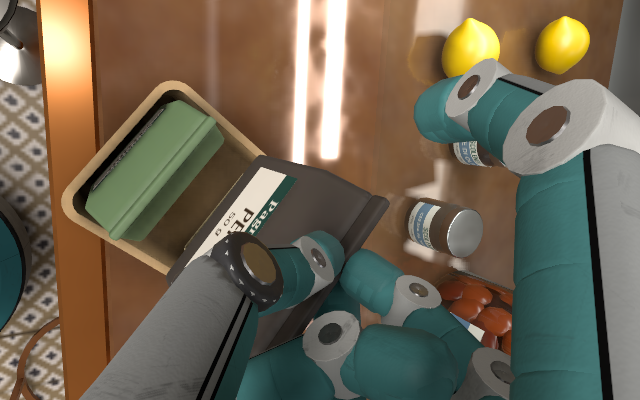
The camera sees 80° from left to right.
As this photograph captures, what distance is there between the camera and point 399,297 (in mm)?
124

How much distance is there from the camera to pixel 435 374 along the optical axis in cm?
8.2

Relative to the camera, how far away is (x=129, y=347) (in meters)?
0.05

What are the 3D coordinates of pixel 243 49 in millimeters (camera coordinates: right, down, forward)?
(-68, -134, 339)

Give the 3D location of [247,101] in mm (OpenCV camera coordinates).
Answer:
(-66, -90, 349)

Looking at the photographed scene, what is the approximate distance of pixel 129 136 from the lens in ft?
1.00

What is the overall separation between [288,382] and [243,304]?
0.04 metres

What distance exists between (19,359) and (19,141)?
73.0cm

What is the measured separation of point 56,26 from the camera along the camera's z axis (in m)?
0.28

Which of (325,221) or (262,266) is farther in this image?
(325,221)

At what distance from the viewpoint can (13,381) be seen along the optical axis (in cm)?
130.4

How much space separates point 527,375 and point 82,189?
12.92 inches

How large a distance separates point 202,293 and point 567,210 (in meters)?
0.06

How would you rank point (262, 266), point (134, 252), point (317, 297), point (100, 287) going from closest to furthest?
1. point (262, 266)
2. point (317, 297)
3. point (134, 252)
4. point (100, 287)

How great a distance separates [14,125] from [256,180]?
1362 mm

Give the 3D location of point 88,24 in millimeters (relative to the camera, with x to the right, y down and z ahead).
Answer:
(-173, -131, 284)

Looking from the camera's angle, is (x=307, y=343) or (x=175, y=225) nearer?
(x=307, y=343)

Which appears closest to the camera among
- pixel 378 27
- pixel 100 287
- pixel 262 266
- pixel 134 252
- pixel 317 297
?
pixel 262 266

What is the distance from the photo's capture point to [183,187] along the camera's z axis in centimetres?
25.2

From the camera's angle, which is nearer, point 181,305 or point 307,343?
point 181,305

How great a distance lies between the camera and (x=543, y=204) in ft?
0.17

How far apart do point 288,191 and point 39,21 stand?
0.25 metres

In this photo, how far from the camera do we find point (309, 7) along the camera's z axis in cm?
36.1
